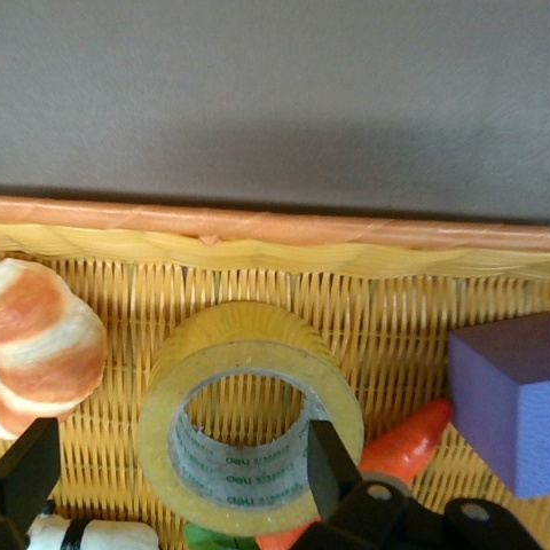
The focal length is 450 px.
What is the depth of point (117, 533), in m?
0.27
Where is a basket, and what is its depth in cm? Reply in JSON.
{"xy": [382, 285], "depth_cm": 24.1}
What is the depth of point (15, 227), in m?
0.19
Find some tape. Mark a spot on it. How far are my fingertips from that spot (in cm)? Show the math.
Where the fingertips would meet: at (183, 447), depth: about 16.4 cm
Tape: at (242, 492), depth: about 24.1 cm
Ahead = object depth - fingertip depth = 24.1 - 16.4 = 7.7 cm
Right of the fingertips: about 2.7 cm
Down from the fingertips: about 5.3 cm
Straight-line distance = sqrt(ahead^2 + right^2 + down^2) = sqrt(7.7^2 + 2.7^2 + 5.3^2) = 9.7 cm
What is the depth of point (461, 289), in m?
0.24
